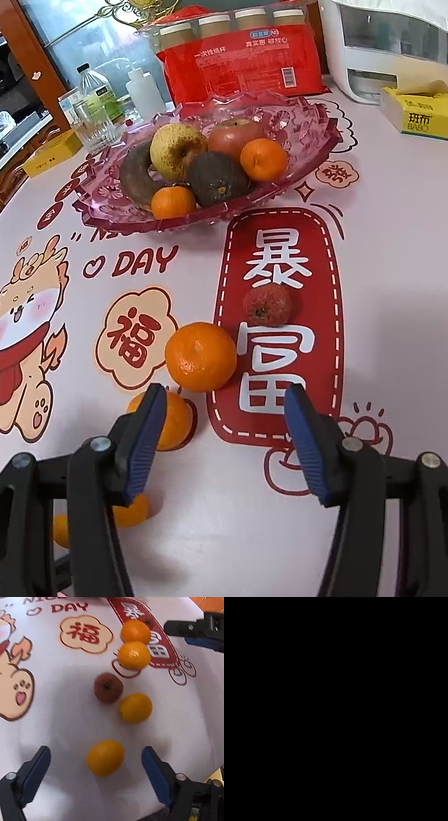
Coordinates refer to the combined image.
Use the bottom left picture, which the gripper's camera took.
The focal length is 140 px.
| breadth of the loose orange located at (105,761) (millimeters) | 36 |
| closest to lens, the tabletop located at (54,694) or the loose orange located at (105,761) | loose orange |
